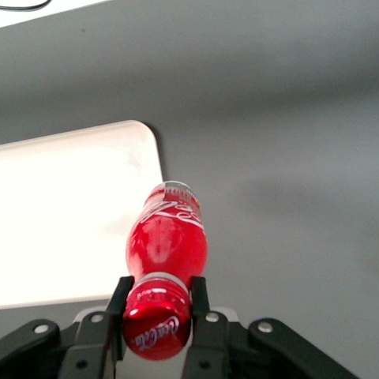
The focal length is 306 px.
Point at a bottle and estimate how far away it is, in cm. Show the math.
Pixel: (163, 253)
Opposite edges: (128, 269), (202, 272)
Size in the image = √((202 − 128)² + (272 − 269)²) = 74 px
Actual size ≈ 3.9 cm
Distance = focal length × actual size ÷ size in the image = 306 × 3.9 ÷ 74 = 16.1 cm
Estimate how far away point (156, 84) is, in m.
0.444
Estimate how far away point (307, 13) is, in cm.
41.3
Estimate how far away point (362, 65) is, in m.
0.415
